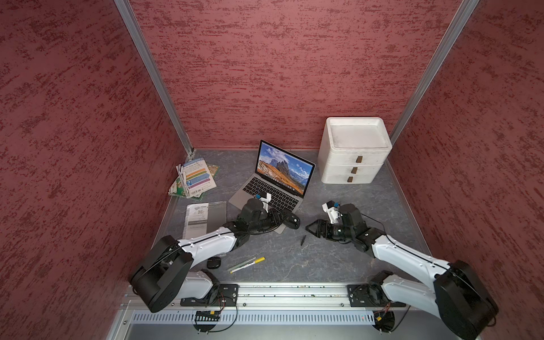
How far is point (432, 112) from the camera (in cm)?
90.5
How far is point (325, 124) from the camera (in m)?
0.987
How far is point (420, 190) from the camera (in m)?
0.975
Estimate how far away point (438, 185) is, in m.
0.861
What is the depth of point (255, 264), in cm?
82.0
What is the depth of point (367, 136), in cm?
96.3
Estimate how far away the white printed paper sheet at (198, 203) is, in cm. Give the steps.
Edges: (187, 204), (208, 202)
Real size ≈ 9.7 cm
Size in pixels = √((208 - 187)² + (204 - 202)²) = 21 px
Focal length ≈ 210 px
Depth = focal length · real size / size in pixels = 210 · 9.7 / 21 = 97.0 cm
